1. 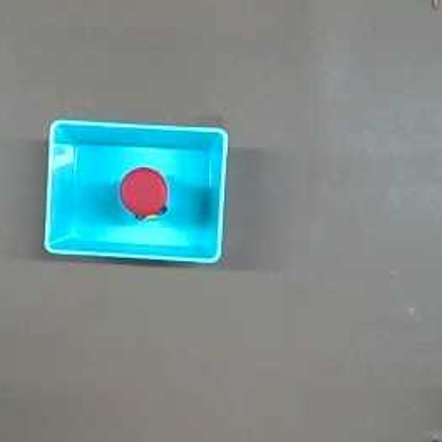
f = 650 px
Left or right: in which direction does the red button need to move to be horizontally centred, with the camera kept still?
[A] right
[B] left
[A]
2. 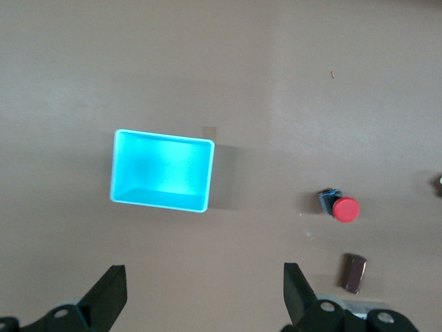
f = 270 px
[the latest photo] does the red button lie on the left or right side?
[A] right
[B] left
[A]
